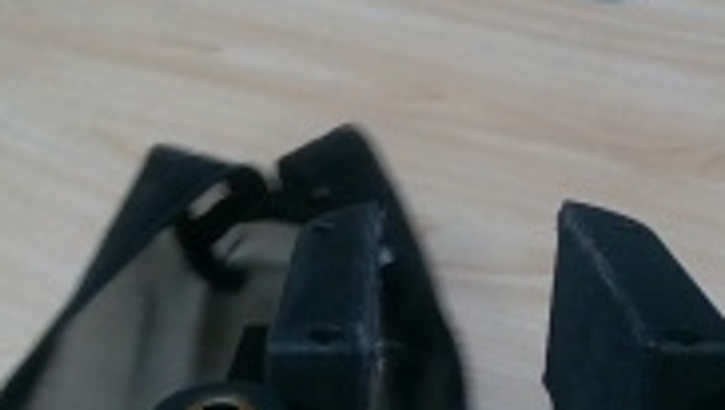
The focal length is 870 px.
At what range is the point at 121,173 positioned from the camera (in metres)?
0.32

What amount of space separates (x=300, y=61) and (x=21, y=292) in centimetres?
14.2

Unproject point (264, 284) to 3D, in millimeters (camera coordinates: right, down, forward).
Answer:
(-32, 26, 285)

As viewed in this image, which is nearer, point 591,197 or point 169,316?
point 169,316

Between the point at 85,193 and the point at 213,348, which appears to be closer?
the point at 213,348

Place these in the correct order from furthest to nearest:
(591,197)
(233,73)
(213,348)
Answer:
(233,73), (591,197), (213,348)

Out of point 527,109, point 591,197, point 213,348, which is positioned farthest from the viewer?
point 527,109

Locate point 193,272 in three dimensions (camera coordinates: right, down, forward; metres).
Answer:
(-0.055, 0.022, 0.281)

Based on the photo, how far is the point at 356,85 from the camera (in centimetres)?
34.7

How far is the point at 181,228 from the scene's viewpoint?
10.52 inches

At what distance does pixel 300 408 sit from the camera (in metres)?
0.08

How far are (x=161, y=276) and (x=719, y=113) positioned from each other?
21.1 centimetres

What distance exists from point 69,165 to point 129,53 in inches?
2.53

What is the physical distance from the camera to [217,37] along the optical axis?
1.221 feet

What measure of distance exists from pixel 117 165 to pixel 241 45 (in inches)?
3.03

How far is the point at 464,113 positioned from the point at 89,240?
14.5cm

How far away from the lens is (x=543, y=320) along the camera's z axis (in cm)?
27.1

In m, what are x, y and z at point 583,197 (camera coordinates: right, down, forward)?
(0.077, -0.003, 0.302)

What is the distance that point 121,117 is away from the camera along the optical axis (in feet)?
1.13

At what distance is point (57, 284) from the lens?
293 mm

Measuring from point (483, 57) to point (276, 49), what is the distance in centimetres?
8.6

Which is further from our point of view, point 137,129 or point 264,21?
point 264,21

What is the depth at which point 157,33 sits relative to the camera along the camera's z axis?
1.233ft
